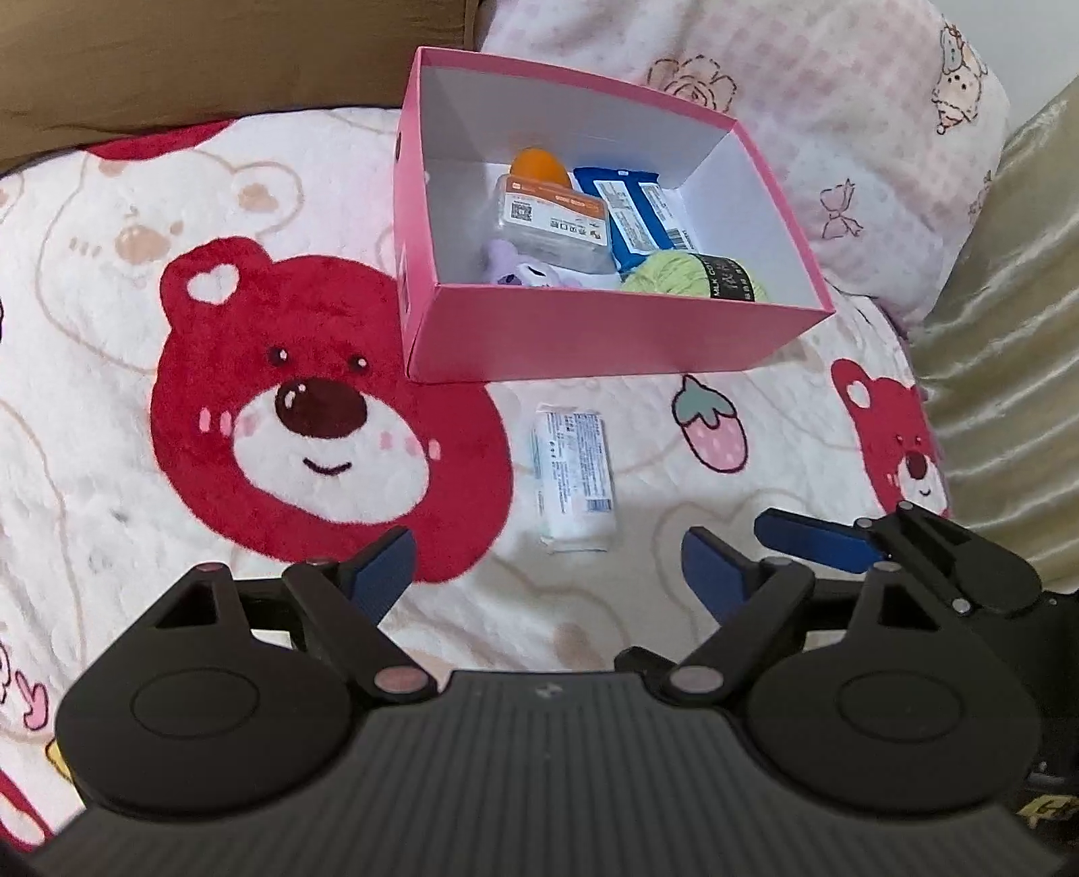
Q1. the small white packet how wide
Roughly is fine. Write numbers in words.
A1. Five centimetres

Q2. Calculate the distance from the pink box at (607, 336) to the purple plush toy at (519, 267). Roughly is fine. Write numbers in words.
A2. Eight centimetres

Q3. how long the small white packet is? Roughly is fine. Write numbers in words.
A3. Nine centimetres

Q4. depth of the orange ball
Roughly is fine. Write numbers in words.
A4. Thirty-six centimetres

